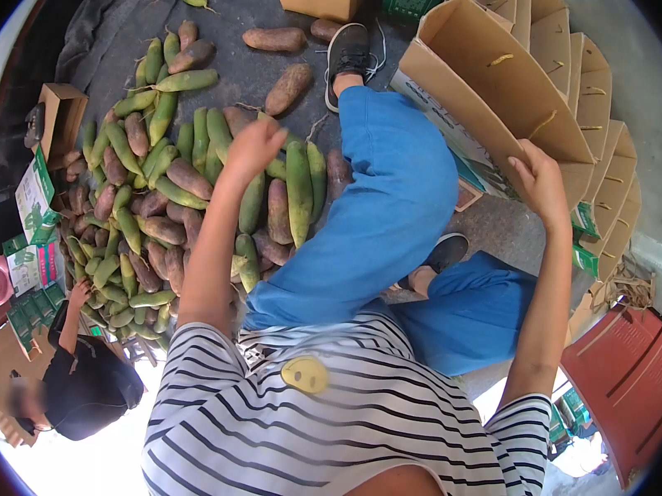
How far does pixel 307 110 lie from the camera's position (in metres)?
0.59

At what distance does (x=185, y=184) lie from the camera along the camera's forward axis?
1.871ft

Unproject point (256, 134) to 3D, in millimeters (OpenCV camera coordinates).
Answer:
(-103, -157, 317)

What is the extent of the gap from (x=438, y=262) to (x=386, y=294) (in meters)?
0.18

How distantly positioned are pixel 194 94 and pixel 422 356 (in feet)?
2.94

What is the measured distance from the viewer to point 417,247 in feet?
0.90

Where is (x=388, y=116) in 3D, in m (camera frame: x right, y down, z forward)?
(0.072, -0.162, 0.279)

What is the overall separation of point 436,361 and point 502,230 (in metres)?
0.52

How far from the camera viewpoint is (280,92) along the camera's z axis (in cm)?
53.1

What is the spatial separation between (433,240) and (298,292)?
186 mm

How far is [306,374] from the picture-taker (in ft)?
0.70

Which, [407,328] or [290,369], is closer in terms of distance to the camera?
[290,369]

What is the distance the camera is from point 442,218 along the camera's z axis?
255mm

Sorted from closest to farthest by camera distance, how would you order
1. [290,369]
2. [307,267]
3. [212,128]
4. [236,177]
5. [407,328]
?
[290,369] → [236,177] → [307,267] → [407,328] → [212,128]

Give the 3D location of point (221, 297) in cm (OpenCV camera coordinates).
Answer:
(-14.8, 6.9, 32.0)

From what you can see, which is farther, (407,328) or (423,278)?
(423,278)

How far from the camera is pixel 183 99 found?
59.7 cm

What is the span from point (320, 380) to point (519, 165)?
1.216 feet

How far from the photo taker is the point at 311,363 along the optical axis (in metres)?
0.23

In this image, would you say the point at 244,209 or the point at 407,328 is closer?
the point at 407,328

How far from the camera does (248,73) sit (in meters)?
0.56

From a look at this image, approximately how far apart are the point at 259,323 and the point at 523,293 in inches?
16.92

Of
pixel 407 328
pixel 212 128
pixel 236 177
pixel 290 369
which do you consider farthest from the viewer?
pixel 212 128
